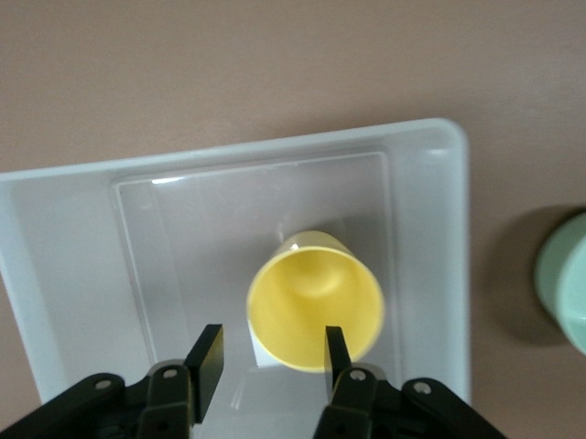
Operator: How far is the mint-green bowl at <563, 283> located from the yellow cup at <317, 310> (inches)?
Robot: About 7 inches apart.
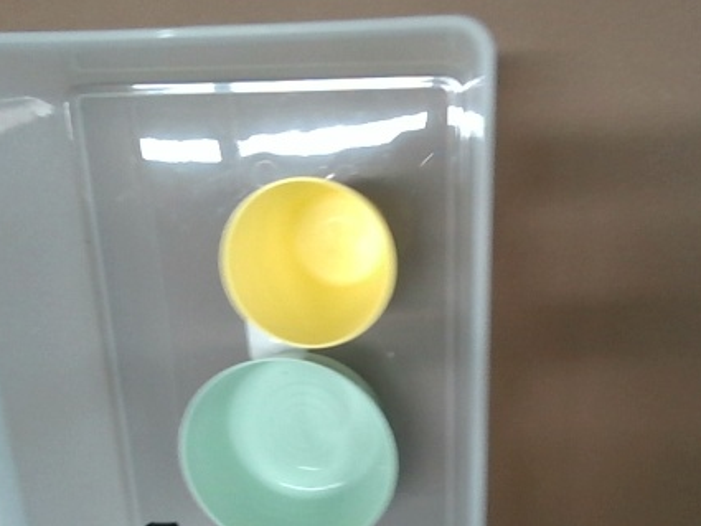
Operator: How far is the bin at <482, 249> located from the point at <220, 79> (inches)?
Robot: About 7 inches apart.
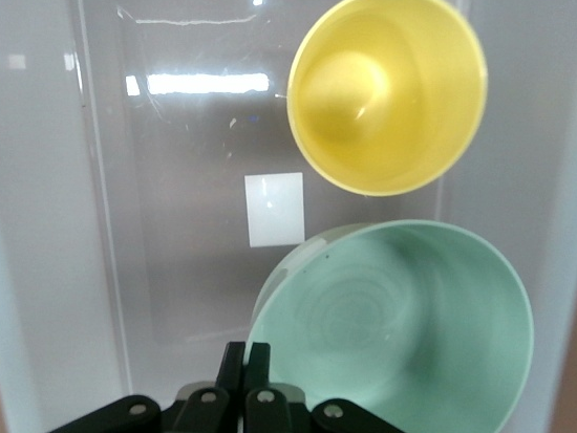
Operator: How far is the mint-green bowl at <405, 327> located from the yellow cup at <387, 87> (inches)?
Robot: About 5 inches apart.
